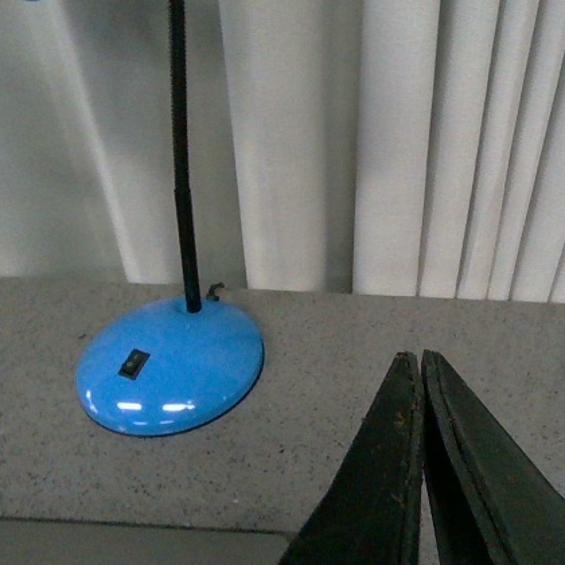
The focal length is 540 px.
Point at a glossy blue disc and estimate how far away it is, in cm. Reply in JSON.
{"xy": [166, 369], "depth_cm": 38.3}
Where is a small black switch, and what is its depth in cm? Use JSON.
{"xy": [136, 359], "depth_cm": 37.8}
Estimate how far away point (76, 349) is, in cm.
43.6
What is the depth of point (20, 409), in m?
0.382
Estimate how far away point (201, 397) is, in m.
0.376
